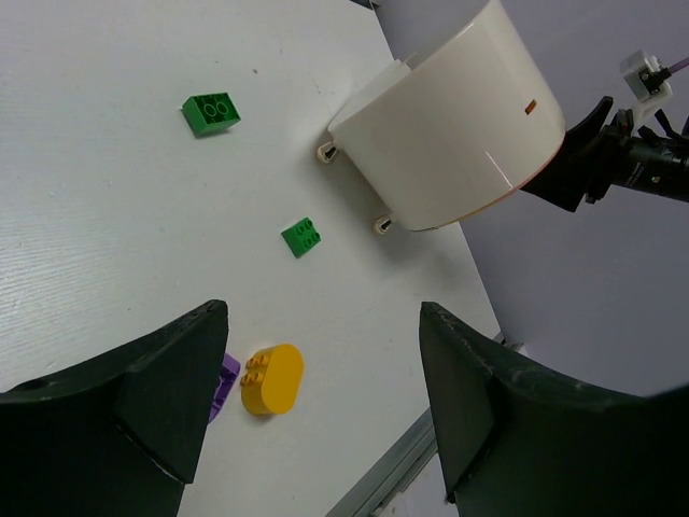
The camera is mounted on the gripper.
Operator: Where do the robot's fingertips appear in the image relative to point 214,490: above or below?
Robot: above
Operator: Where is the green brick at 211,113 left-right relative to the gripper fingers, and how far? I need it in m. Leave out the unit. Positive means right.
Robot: -0.122
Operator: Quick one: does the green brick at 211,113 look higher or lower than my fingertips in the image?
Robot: higher
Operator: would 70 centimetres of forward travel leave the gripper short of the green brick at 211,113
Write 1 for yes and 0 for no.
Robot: 0
